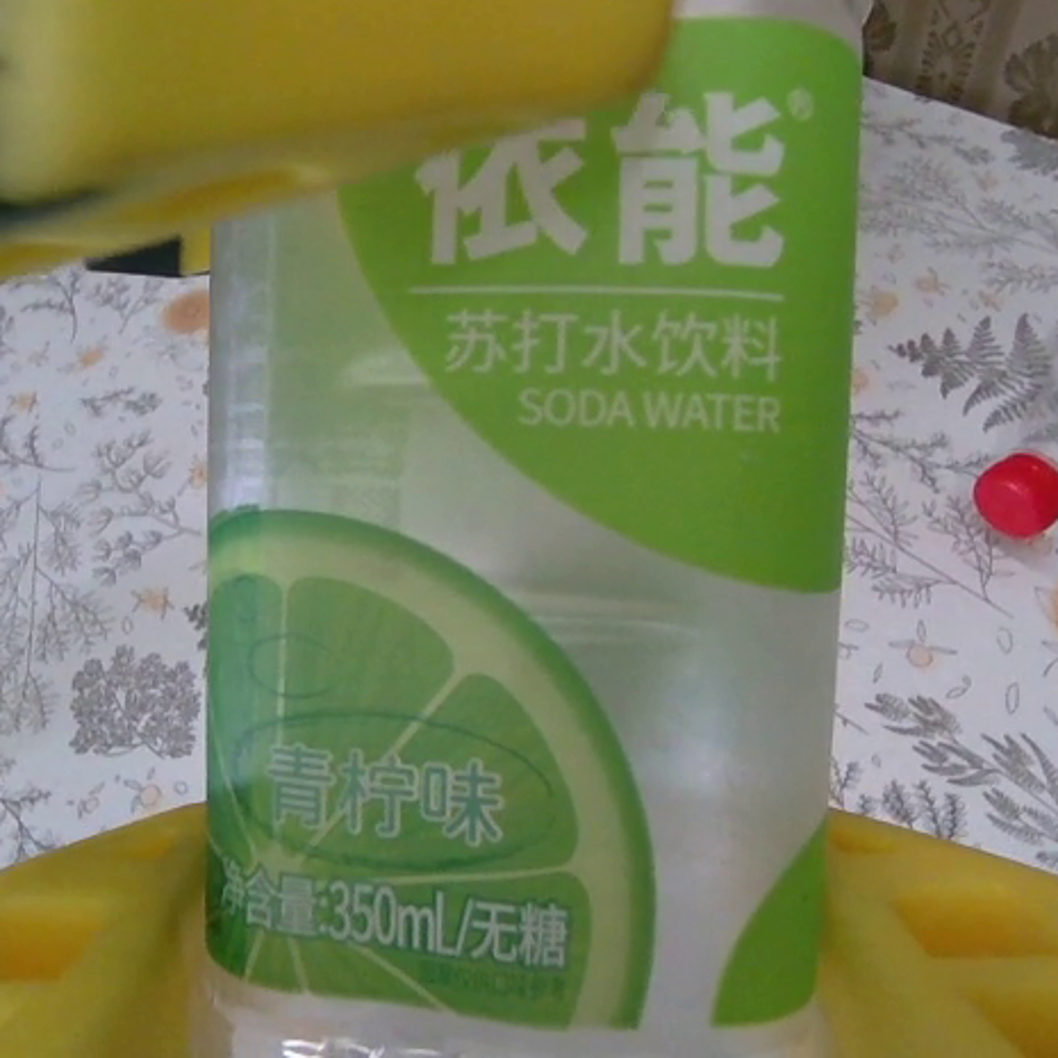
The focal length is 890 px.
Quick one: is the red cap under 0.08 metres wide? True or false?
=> True.
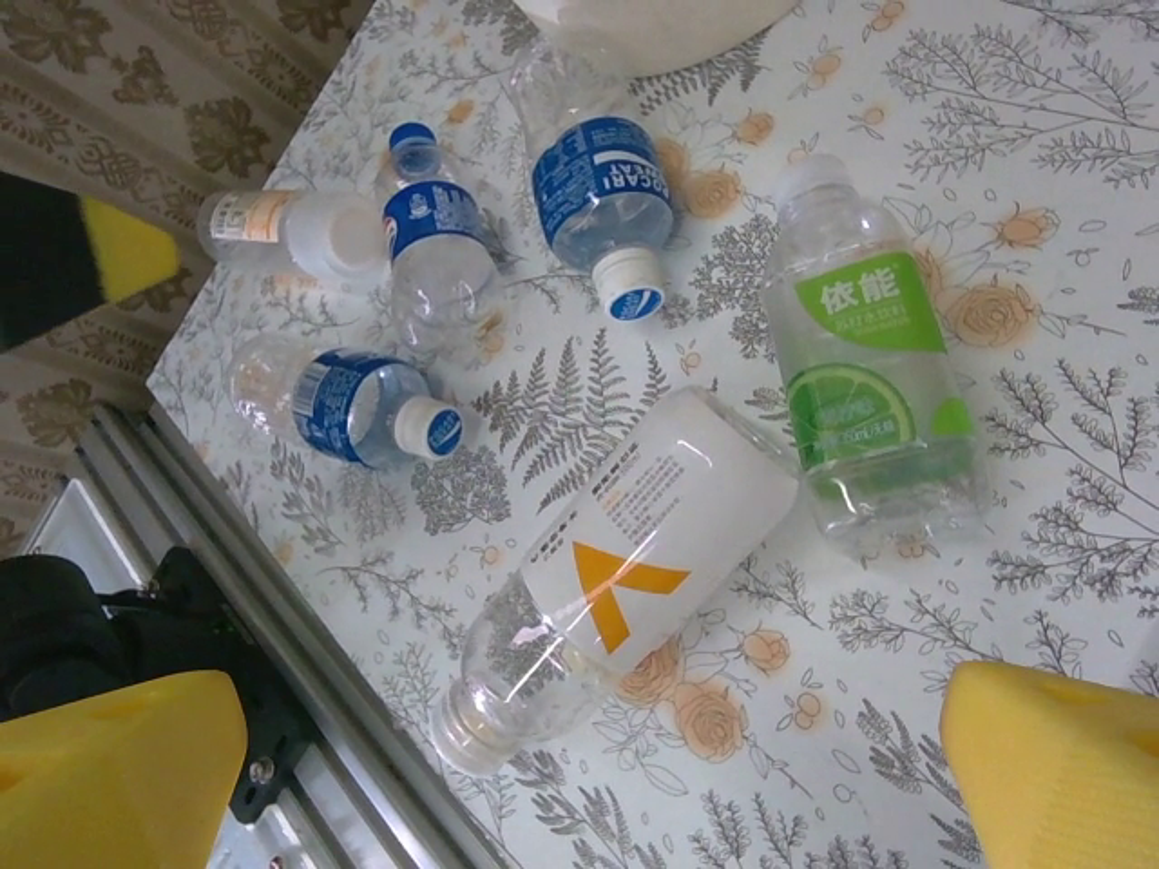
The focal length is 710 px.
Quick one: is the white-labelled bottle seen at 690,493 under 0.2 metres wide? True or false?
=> True.
